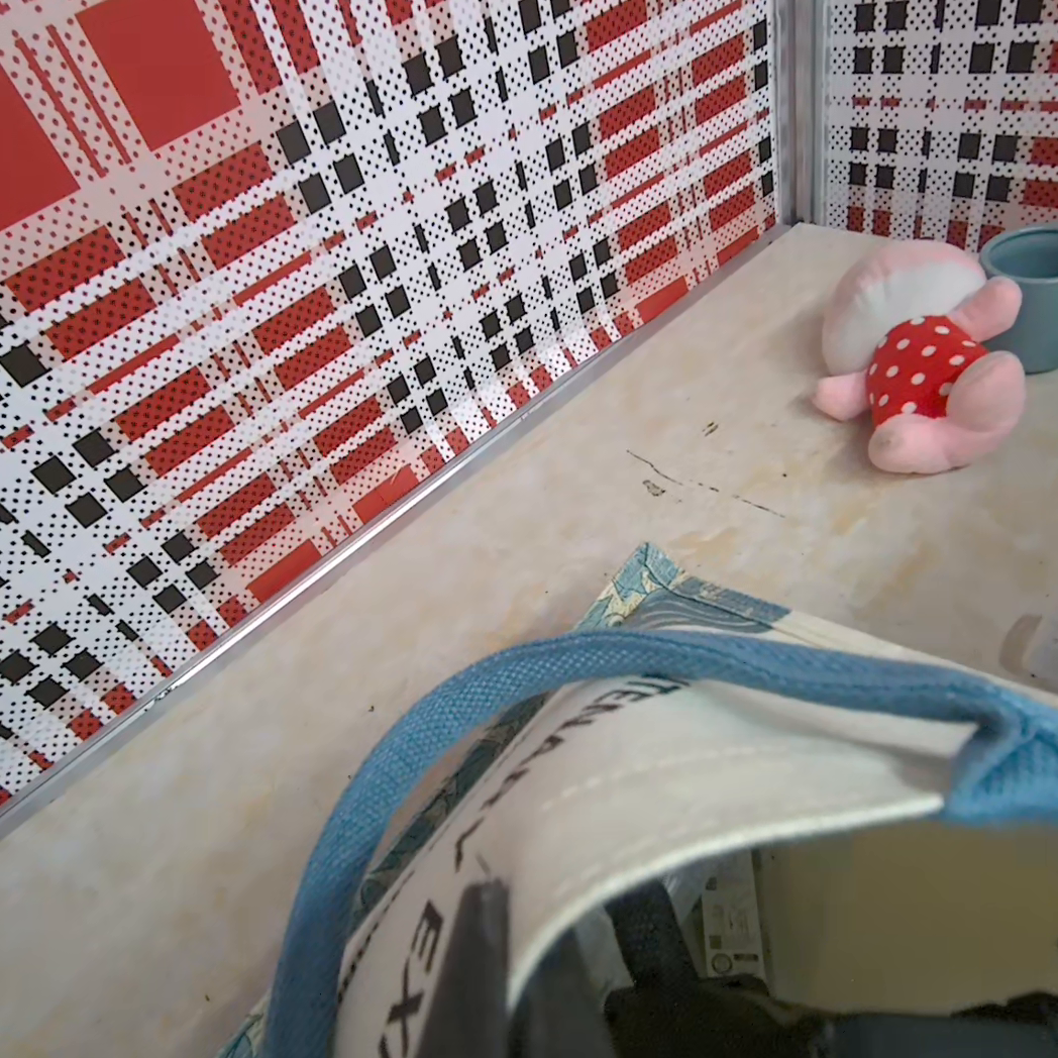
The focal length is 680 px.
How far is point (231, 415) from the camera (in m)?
0.540
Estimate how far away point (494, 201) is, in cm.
59.3
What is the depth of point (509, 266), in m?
0.631
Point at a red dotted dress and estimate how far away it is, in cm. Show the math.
Pixel: (924, 357)
Opposite edges: (876, 350), (947, 395)
Apparent size = √((947 − 876)² + (395 − 350)²) = 84 px
Physical size ≈ 5.4 cm
Depth = focal length × physical size / apparent size = 680 × 5.4 / 84 = 43.7 cm
